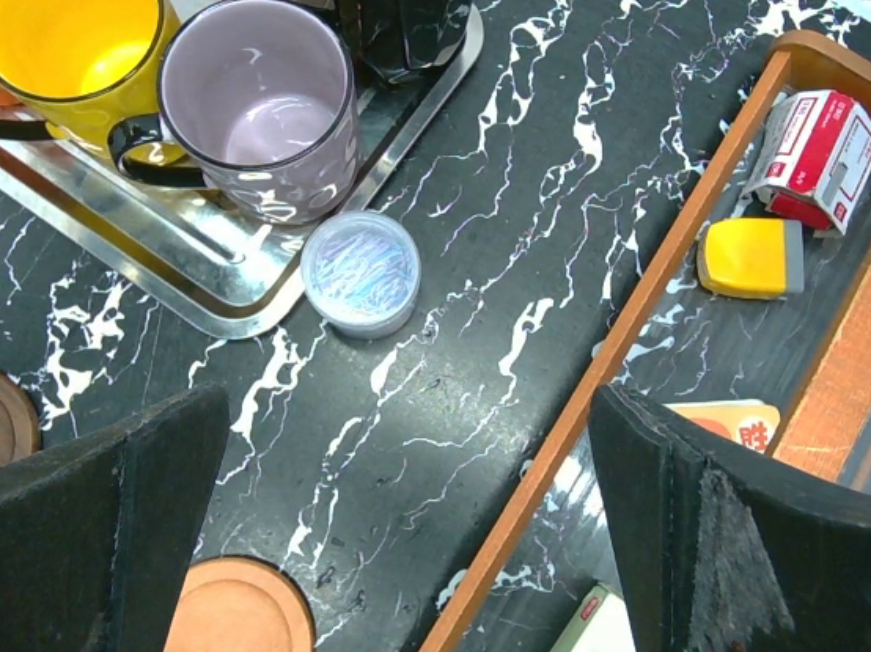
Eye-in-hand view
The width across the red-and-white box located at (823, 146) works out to 0.061 m.
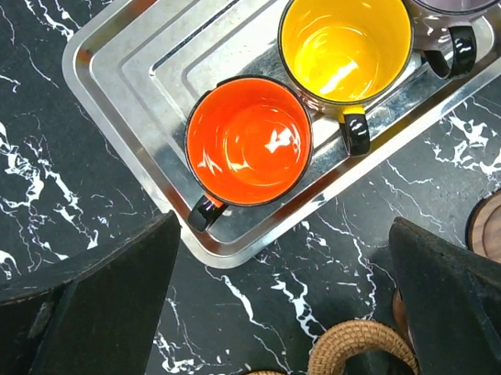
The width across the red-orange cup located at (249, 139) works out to 0.084 m.
